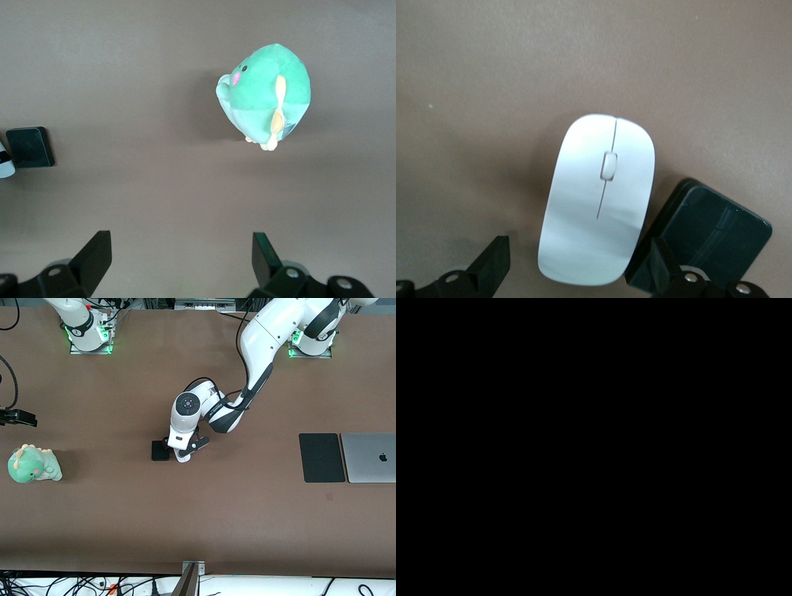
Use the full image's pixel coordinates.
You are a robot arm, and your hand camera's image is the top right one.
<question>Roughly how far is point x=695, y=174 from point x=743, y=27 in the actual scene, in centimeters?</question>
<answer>9.5 cm</answer>
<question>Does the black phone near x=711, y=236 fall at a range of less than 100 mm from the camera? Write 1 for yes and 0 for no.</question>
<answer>0</answer>
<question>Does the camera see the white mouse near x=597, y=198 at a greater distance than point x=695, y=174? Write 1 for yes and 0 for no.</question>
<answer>0</answer>
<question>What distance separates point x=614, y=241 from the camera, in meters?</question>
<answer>0.145 m</answer>
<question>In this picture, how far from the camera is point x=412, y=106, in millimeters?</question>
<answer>137 mm</answer>
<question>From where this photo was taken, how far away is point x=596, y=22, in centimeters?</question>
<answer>13.7 cm</answer>
